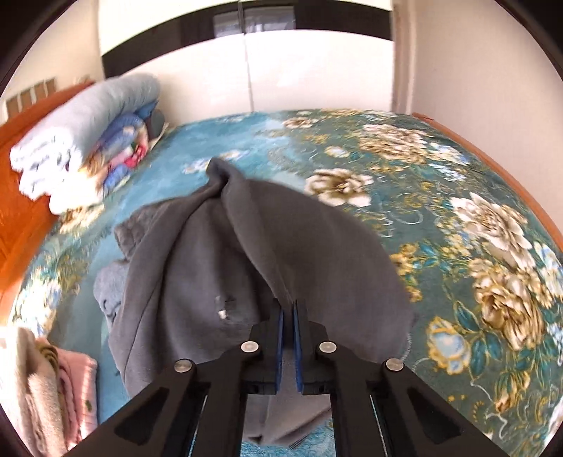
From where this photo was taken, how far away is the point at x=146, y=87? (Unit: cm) 60
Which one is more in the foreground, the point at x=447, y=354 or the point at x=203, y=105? point at x=447, y=354
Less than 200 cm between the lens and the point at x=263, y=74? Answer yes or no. yes
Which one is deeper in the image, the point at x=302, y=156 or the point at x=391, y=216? point at x=302, y=156
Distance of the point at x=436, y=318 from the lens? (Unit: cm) 30
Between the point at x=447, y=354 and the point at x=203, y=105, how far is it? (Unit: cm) 160
